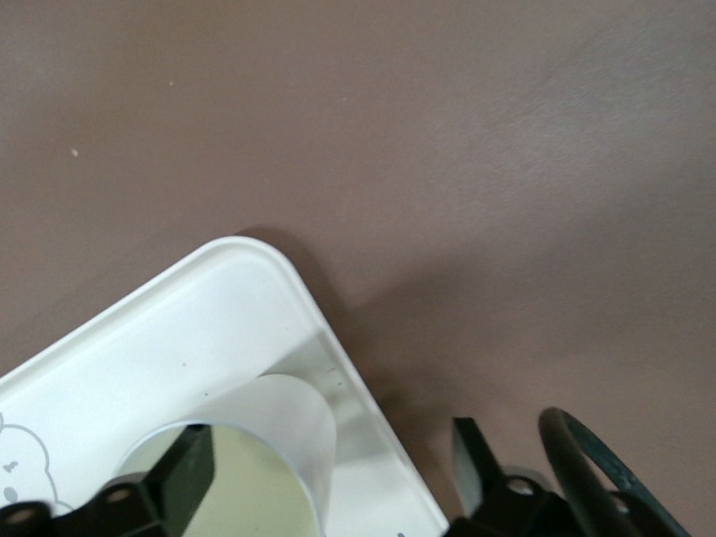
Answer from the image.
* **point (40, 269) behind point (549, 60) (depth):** 4 cm
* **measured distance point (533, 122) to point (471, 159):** 3 cm
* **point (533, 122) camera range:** 20 cm
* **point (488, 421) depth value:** 21 cm
